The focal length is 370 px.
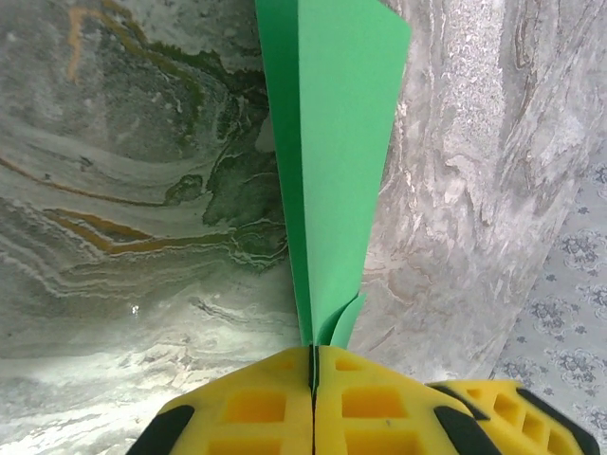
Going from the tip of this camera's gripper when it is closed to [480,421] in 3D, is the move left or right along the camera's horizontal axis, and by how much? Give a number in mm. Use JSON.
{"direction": "right", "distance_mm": 67}

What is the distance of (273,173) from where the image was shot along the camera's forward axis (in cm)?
10.6

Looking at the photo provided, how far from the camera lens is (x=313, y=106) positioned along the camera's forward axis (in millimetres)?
97

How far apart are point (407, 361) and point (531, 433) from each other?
0.365ft

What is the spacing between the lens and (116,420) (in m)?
0.099

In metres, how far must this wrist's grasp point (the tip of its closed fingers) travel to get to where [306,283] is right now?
0.026

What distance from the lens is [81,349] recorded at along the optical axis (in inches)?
3.31

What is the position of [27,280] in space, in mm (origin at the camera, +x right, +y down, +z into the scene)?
(-54, 10, 71)

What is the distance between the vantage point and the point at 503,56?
18.5 centimetres

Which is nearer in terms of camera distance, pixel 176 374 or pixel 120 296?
pixel 120 296

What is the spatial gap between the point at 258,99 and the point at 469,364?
1.460ft

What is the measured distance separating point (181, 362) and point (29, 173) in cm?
6.6

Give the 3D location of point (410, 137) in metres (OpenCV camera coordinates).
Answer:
(0.041, -0.037, 0.151)

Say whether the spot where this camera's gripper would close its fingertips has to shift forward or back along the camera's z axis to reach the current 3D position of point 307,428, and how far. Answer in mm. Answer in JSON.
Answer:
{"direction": "back", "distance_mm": 35}

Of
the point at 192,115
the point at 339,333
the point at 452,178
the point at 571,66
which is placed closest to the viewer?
the point at 192,115

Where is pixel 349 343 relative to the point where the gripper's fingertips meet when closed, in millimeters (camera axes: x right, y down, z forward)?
(19, 22, 91)

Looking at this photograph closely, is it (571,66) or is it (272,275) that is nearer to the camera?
(272,275)

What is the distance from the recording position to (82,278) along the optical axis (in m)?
0.078

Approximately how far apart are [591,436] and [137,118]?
20.4cm

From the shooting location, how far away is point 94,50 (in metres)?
0.065

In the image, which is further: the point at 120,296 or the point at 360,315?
the point at 360,315

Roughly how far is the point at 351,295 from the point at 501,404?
8.6 centimetres

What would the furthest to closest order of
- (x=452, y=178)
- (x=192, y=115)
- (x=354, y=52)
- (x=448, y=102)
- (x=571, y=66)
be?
(x=571, y=66)
(x=452, y=178)
(x=448, y=102)
(x=354, y=52)
(x=192, y=115)

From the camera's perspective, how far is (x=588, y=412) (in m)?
0.543

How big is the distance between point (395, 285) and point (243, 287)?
10.6 centimetres

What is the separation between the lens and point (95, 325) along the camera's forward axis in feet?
0.277

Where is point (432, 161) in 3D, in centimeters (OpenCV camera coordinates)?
(5.8, -3.1, 17.3)
